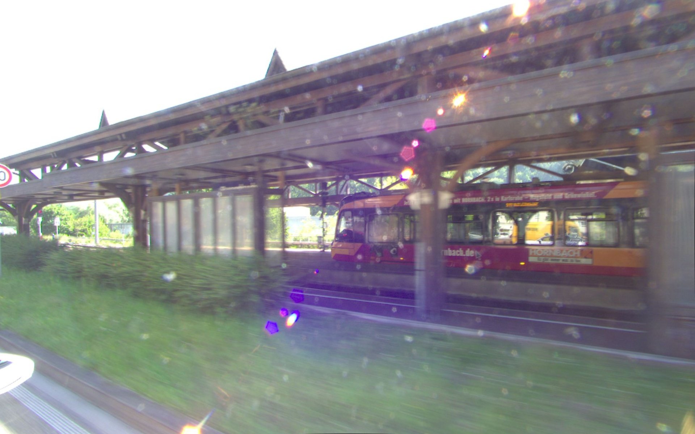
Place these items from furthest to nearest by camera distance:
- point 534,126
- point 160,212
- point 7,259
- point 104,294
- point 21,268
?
point 7,259 > point 21,268 > point 160,212 > point 104,294 > point 534,126

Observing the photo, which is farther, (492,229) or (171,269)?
(492,229)

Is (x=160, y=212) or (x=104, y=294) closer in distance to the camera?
(x=104, y=294)

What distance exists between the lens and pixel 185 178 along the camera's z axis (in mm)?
10389

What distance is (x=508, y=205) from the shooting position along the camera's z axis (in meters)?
13.0

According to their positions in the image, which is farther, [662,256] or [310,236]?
[310,236]

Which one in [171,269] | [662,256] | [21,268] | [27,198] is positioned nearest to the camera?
[662,256]

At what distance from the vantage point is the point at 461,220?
16.2 m

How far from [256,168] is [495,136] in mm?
5452

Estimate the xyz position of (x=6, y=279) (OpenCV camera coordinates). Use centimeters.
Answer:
(-731, 116, 761)

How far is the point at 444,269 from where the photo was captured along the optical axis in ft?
21.7

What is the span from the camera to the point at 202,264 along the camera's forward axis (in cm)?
622

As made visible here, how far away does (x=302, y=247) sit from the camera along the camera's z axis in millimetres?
25744

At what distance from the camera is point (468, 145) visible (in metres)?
6.58

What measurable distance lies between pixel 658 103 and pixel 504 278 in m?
7.82

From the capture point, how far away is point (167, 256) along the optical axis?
686cm

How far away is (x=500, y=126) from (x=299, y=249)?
19698 mm

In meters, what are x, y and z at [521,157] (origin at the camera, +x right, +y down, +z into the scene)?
(3.48, -1.27, 7.12)

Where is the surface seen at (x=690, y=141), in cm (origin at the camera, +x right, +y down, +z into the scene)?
(561, -129, 581)

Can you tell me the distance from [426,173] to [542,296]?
634 centimetres

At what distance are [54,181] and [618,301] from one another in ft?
52.2

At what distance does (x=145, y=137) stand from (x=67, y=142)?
4.24 metres

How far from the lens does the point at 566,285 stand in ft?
32.7
